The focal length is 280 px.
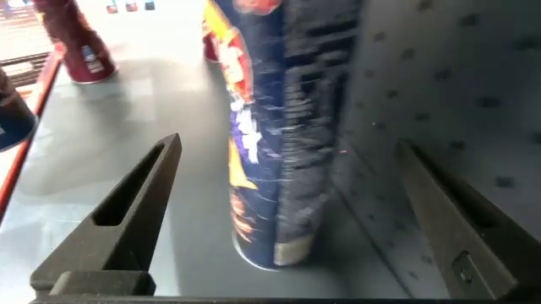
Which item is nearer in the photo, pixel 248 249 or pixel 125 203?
pixel 125 203

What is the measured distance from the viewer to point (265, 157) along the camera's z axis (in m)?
0.13

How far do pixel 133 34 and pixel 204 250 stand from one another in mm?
482

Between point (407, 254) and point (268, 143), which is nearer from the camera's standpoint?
point (268, 143)

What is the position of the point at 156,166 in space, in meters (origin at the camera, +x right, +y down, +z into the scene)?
(-0.039, 0.006, 0.098)

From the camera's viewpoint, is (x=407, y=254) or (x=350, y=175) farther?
(x=350, y=175)

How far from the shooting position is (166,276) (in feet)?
0.69

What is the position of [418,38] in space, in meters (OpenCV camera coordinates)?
(0.076, -0.058, 0.140)

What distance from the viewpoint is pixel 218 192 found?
26.8 centimetres

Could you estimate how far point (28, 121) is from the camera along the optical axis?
25.4 cm

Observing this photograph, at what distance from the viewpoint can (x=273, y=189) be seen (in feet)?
0.46

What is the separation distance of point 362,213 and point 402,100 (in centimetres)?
10.9

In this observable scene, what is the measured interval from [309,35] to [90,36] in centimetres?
39.2

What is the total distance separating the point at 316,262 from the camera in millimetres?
216

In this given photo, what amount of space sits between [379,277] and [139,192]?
0.19 metres

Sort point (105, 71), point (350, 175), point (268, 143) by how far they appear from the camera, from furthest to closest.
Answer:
point (105, 71) → point (350, 175) → point (268, 143)

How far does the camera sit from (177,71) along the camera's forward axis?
1.421 feet

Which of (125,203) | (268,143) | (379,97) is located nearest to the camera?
(125,203)

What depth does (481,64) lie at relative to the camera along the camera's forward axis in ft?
0.37

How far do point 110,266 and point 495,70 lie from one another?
0.487ft

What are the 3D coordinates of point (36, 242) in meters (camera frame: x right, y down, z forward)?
(-0.192, 0.076, 0.229)

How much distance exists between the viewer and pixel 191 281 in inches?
8.18

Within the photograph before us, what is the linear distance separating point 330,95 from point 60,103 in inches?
15.80
